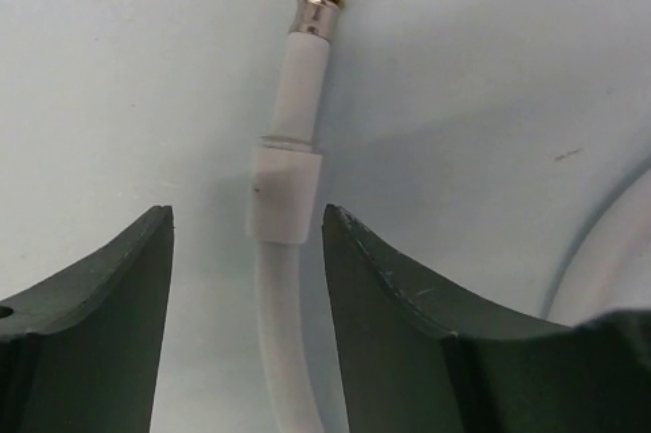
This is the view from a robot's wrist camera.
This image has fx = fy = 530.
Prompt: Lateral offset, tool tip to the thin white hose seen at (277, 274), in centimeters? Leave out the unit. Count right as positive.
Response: +0.9

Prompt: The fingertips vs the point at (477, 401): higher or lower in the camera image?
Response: higher

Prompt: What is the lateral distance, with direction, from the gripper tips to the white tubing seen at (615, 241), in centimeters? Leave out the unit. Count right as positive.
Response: +12.4

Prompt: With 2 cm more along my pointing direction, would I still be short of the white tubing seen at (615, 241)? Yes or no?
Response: no

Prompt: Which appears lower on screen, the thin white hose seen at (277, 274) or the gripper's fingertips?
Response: the thin white hose seen at (277, 274)

